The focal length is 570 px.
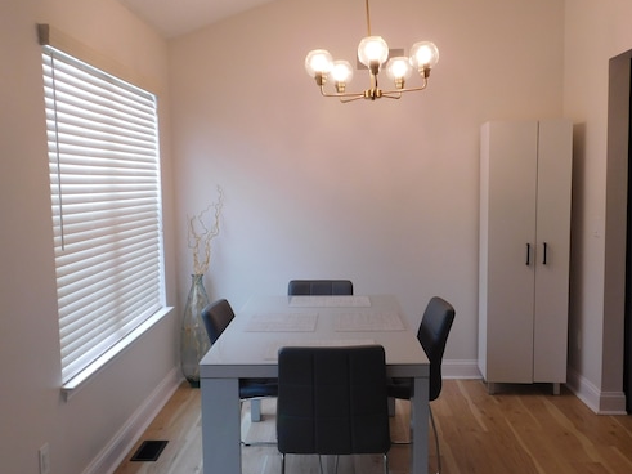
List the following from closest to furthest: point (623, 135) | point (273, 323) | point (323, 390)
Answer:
point (323, 390), point (273, 323), point (623, 135)

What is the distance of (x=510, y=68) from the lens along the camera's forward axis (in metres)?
4.22

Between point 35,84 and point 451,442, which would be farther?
point 451,442

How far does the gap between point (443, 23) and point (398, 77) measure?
5.44 ft

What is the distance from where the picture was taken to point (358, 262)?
4384 millimetres

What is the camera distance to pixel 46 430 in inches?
92.7

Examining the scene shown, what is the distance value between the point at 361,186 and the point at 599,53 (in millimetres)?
1771

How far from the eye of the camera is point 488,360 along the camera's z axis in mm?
4081

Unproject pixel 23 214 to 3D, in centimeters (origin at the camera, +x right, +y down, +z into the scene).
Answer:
(-114, -9, 222)

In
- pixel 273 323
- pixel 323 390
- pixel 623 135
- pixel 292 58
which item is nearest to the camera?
pixel 323 390

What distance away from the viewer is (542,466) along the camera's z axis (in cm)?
299

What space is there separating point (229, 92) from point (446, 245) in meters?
1.99

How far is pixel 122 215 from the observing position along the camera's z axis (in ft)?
11.0

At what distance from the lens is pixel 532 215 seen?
3967 mm

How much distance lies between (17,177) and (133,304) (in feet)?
4.95

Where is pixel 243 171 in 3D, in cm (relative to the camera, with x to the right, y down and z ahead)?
(-55, -49, 435)

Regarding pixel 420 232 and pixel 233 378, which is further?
pixel 420 232

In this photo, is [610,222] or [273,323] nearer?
[273,323]

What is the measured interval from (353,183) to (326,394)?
2.40 metres

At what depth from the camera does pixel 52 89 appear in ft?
8.27

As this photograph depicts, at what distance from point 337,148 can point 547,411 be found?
7.64ft

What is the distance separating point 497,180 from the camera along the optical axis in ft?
13.0

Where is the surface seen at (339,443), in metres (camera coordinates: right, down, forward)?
(0.09, 0.80, 2.21)
